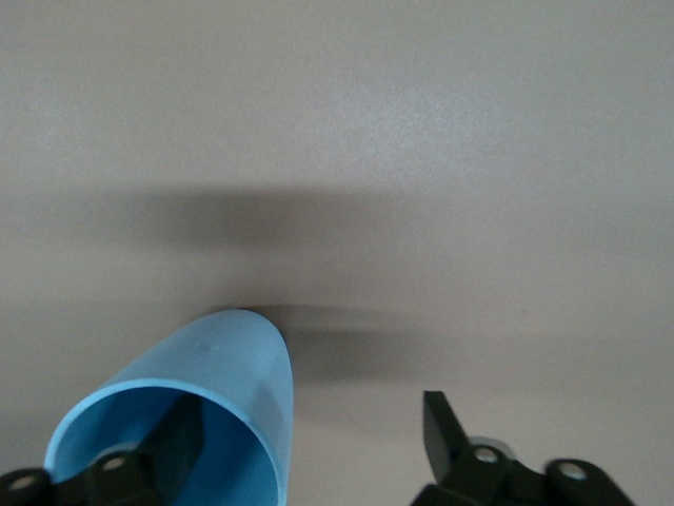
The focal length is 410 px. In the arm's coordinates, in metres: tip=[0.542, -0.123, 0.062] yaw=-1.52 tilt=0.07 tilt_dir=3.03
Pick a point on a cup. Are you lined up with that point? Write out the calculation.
Cup: at (226, 369)
Going straight down, the gripper lands at: (319, 344)
Error right in the picture ≈ -0.030 m
Error up in the picture ≈ 0.023 m, ignoring height (the point only appears below the landing spot because of the viewpoint)
Picture right, in the arm's axes = (cos(yaw), sin(yaw)) = (cos(-1.52), sin(-1.52)) = (0.051, -0.999)
Picture up, in the arm's axes = (-sin(yaw), cos(yaw)) = (0.999, 0.051)
Move = error right × picture right + error up × picture up = -0.030 × (0.051, -0.999) + 0.023 × (0.999, 0.051) = (0.021, 0.031) m
New position = tip + move = (0.542, -0.123) + (0.021, 0.031) = (0.563, -0.092) m
Distance to move = √(0.021² + 0.031²) = 0.037 m
Lined up (within 0.02 m)? 0.037 ≥ 0.02, so no
